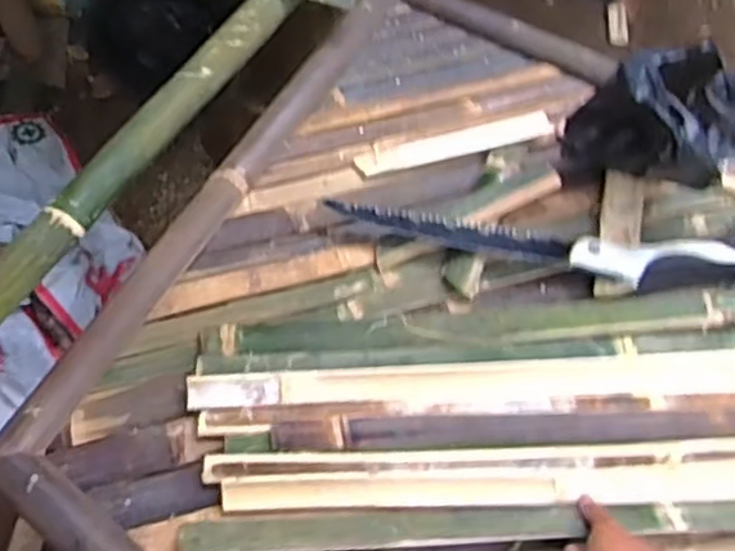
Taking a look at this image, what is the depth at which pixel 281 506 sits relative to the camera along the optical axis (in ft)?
2.607

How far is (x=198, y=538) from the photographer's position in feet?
2.556

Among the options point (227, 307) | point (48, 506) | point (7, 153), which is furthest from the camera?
point (7, 153)

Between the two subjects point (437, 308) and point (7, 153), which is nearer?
point (437, 308)

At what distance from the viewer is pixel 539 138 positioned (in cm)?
100.1

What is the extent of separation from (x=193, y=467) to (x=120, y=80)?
1.143 m

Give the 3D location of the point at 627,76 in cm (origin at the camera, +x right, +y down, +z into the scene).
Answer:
(26.2, -20.7, 79.9)

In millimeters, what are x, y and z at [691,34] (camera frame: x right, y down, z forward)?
(782, -598, 1902)

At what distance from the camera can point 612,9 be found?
1942 millimetres

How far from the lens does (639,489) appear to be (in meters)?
0.828

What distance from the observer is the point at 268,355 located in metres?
0.848

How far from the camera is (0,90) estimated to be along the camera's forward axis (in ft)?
5.492

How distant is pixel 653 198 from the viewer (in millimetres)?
996

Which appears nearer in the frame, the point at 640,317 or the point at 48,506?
the point at 48,506

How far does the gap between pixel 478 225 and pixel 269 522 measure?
15.22 inches

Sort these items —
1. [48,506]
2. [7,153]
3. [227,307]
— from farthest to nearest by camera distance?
1. [7,153]
2. [227,307]
3. [48,506]

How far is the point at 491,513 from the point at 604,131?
0.424 metres

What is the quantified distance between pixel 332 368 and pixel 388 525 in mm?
157

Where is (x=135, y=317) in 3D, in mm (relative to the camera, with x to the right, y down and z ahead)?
(-265, 43, 871)

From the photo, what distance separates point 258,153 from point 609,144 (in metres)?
0.413

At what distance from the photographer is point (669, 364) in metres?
0.888

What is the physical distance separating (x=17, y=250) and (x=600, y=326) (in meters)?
0.638

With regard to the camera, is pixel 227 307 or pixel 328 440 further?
pixel 227 307
